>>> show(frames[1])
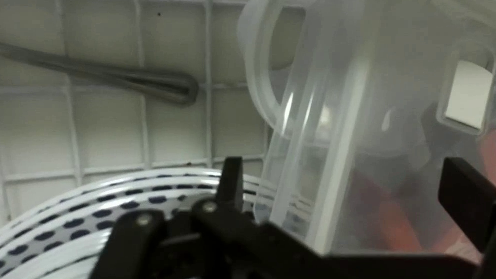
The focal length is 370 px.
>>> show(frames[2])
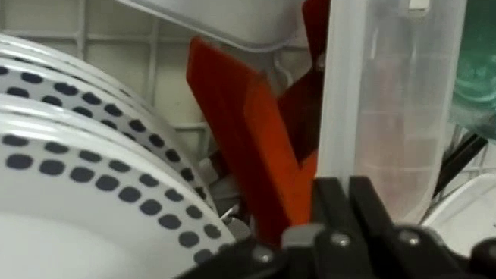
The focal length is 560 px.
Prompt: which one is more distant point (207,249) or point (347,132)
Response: point (207,249)

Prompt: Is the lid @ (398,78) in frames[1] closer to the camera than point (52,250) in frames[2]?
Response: Yes.

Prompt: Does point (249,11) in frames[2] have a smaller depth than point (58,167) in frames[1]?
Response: No.

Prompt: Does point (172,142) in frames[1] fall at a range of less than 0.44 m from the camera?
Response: Yes.

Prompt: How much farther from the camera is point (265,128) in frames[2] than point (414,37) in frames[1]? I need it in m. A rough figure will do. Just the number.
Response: 0.06

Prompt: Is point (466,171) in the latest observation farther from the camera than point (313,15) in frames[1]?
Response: Yes.

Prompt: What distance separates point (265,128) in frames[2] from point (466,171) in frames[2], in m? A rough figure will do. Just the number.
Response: 0.26

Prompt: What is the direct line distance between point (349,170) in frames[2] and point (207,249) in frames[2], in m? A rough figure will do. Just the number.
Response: 0.08

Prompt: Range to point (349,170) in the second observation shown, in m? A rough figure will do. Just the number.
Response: 0.17

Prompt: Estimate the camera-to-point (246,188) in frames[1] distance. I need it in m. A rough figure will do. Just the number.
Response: 0.19

